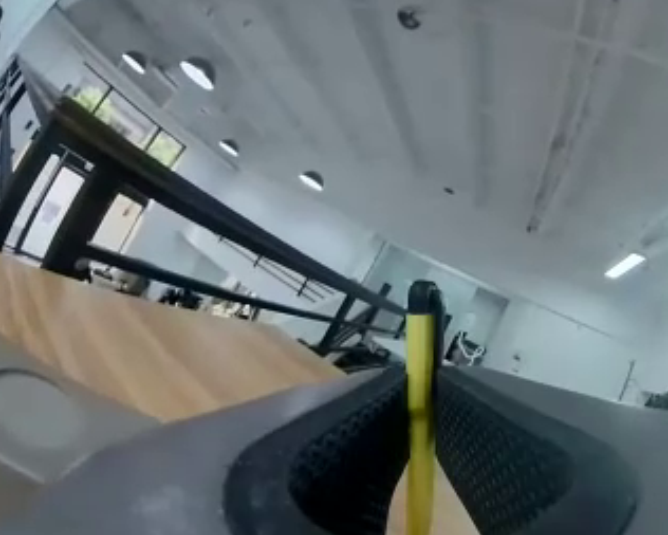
The spot at pixel [478, 233] is it farther from camera than the point located at [419, 413]? Return JSON.
Answer:
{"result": true}
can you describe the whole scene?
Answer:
the view is tilted, looking up into a bright room with a white ceiling, hanging lamps and some windows on the left. a black frame runs along a light wooden surface. up close, two gripper fingers pinch a slim yellow item with a black tip.
which of the spot at pixel [525, 13] and the spot at pixel [599, 172] does the camera see from farther away
Return JSON.
Answer:
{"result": "spot at pixel [599, 172]"}
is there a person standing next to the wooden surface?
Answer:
no, i don't see anyone there.
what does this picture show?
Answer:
a gripper with dark textured pads is holding a thin yellow object with a black end, with a wooden surface and a big white room behind it.
Order the spot at pixel [180, 413] and the spot at pixel [483, 487] by distance to the camera: which is closest? Return JSON.
Answer:
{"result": "spot at pixel [483, 487]"}
